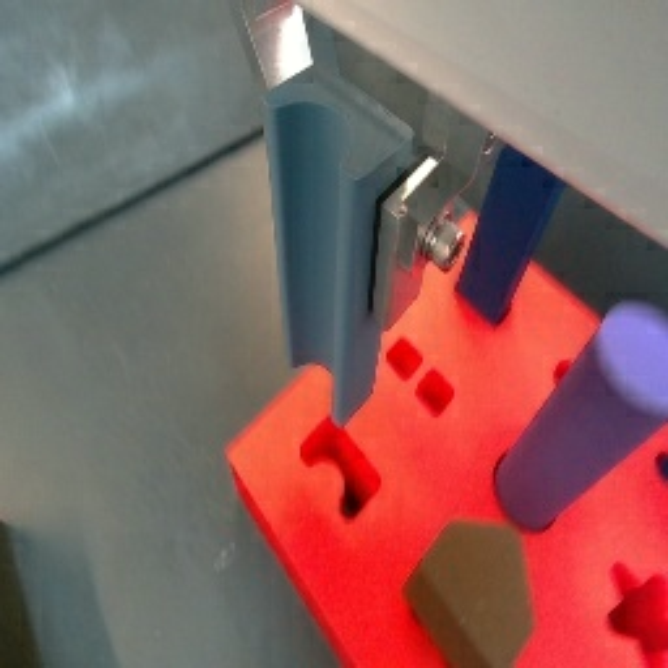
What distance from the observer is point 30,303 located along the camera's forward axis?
32.8 centimetres

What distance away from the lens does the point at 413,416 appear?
24.0 cm

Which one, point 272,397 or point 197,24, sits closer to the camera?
point 272,397

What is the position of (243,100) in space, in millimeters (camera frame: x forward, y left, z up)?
(424, 86, 183)

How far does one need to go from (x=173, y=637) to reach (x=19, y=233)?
0.282 meters

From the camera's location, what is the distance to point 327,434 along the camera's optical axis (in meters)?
0.241

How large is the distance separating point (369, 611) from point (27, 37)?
1.383 feet

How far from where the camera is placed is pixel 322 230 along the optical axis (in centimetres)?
13.9

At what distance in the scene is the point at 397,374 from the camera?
26.8cm

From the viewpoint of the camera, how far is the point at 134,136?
1.242 ft

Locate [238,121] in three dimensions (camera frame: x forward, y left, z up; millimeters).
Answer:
(423, 91, 166)

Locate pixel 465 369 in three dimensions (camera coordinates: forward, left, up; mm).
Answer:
(255, -88, -17)

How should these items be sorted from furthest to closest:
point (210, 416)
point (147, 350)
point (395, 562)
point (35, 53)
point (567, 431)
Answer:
point (35, 53) > point (147, 350) > point (210, 416) > point (395, 562) > point (567, 431)

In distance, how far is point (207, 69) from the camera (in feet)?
1.333

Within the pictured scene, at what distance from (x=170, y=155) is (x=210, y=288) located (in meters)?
0.126

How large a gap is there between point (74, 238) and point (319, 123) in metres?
0.331

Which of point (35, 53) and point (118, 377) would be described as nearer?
point (118, 377)

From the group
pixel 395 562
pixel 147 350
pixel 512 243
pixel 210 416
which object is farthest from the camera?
pixel 147 350

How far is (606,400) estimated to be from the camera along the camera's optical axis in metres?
0.143

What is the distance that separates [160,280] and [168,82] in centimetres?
15.6

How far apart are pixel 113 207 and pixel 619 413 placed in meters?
0.395

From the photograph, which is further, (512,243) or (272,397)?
(272,397)

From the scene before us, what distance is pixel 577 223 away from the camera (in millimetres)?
325
